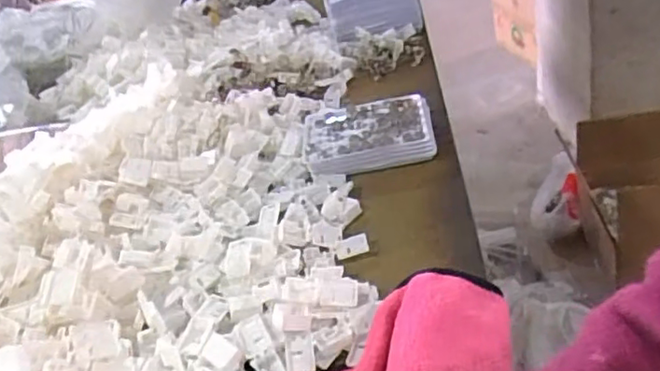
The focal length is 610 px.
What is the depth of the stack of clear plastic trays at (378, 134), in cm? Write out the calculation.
Endpoints: (303, 147), (432, 126)
Real span ~ 13.8 cm
Apparent span = sqrt((432 - 303)**2 + (147 - 126)**2) = 131 px
Distance from the camera = focal length * real span / apparent span = 610 * 13.8 / 131 = 64.3 cm
